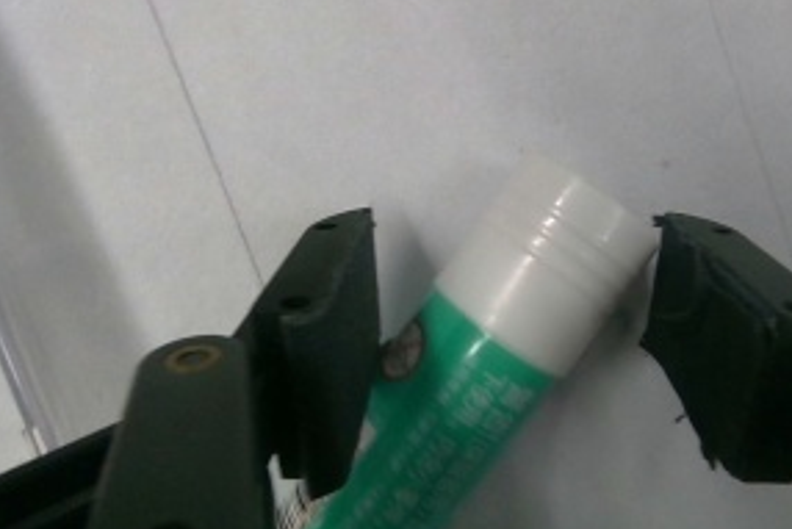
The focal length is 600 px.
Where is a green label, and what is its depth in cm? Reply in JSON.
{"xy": [458, 391], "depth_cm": 8.7}
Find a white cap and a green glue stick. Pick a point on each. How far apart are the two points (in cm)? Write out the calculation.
White cap: pixel (552, 256), depth ~ 8.4 cm
Green glue stick: pixel (522, 297), depth ~ 8.5 cm
Difference across the image ~ 0.7 cm
Depth difference = 8.5 - 8.4 = 0.1 cm
Total distance = sqrt(difference across the image**2 + depth difference**2) = sqrt(0.7**2 + 0.1**2) = 0.7 cm
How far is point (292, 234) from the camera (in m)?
0.111
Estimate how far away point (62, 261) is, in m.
0.115
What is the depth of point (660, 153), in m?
0.105
